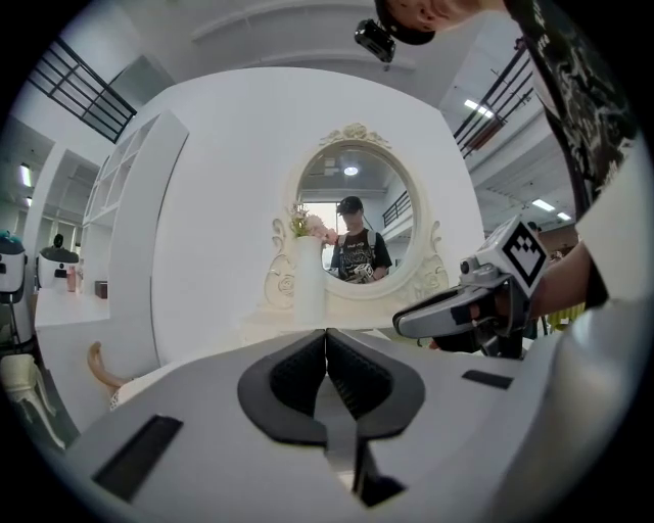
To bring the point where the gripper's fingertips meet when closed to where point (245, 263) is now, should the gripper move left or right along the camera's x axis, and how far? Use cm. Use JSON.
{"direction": "left", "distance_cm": 29.4}

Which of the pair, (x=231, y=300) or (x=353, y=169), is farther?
(x=353, y=169)

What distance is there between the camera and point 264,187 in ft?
1.761

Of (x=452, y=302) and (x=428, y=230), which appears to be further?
(x=428, y=230)

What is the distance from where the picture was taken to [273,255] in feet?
1.643

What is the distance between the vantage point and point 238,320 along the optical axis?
1.623 ft

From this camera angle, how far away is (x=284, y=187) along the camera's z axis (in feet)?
1.722

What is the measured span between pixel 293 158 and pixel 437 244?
2.113 feet

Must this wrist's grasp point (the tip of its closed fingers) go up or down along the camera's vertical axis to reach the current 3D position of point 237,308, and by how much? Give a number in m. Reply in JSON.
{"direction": "down", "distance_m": 0.133}

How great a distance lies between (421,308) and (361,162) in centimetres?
62.2

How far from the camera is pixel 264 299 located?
19.06 inches

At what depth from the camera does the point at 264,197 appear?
531 millimetres

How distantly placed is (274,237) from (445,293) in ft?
1.597

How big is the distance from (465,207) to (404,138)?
42.8 centimetres

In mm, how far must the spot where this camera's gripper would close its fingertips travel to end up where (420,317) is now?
90

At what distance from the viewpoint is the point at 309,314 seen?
0.389m

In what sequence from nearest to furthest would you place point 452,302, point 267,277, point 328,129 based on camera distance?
1. point 452,302
2. point 267,277
3. point 328,129

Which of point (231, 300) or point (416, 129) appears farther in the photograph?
point (416, 129)

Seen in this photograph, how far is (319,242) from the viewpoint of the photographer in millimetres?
432

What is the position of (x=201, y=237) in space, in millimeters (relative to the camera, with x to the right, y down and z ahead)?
(-520, -85, 541)

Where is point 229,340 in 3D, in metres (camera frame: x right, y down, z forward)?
(-0.368, 0.317, 0.490)

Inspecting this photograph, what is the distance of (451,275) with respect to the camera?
1.667 ft

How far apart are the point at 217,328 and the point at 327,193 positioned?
2.254 ft

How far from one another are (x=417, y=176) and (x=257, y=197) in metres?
0.634

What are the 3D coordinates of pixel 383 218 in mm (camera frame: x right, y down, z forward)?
(218, -150, 553)

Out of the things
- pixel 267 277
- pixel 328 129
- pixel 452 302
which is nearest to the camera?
pixel 452 302

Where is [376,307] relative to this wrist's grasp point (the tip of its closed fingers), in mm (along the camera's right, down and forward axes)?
(156, 111, 365)
